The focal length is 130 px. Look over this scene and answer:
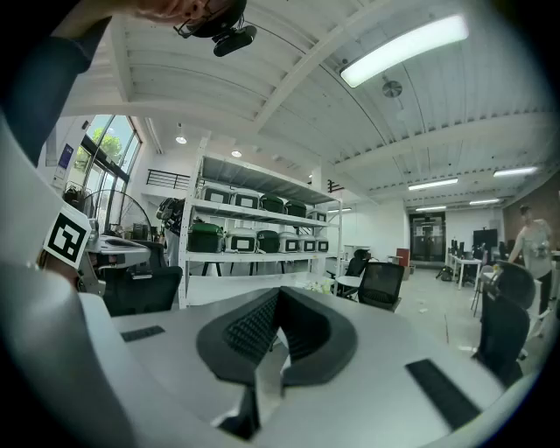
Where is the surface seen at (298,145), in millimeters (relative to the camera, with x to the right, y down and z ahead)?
(363, -1387, 2193)

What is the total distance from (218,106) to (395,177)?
4014 mm

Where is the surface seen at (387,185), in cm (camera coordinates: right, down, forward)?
(313.8, -106.8, 312.3)

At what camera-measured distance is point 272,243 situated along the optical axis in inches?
57.36

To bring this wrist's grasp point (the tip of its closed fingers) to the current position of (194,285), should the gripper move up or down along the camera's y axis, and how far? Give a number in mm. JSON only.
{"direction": "down", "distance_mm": 578}

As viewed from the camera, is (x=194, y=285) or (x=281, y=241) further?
(x=281, y=241)

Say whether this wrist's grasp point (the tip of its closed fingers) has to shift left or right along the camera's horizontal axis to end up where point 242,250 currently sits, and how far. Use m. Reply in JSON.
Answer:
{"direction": "left", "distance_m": 0.342}

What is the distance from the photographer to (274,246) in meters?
1.47

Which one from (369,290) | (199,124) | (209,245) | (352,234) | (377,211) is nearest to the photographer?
(209,245)

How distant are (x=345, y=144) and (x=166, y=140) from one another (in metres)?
6.74

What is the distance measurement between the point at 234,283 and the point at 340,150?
276.3cm

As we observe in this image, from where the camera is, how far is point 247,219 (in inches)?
67.26

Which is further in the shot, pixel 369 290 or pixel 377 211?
pixel 377 211

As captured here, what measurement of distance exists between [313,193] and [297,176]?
150.87 inches

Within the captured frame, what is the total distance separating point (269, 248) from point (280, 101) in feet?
5.42

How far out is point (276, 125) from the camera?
1.76 meters

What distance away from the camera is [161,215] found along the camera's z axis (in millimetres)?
1737

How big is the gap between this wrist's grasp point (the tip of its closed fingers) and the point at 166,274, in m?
0.74

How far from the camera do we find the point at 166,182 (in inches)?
188.11

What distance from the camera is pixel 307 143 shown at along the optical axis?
211.8 centimetres

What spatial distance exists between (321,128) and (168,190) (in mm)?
6375

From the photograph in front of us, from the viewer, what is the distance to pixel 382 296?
1.11 m

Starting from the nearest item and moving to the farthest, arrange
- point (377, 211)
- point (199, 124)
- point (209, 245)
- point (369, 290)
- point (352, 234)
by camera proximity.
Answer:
1. point (209, 245)
2. point (369, 290)
3. point (199, 124)
4. point (377, 211)
5. point (352, 234)

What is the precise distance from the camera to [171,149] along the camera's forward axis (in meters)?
4.78

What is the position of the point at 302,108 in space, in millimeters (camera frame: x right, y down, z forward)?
(309, -1501, 1408)

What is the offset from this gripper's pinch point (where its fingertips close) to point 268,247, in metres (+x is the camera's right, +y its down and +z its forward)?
(-0.108, 0.221, 1.303)

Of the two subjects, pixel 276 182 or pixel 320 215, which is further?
pixel 320 215
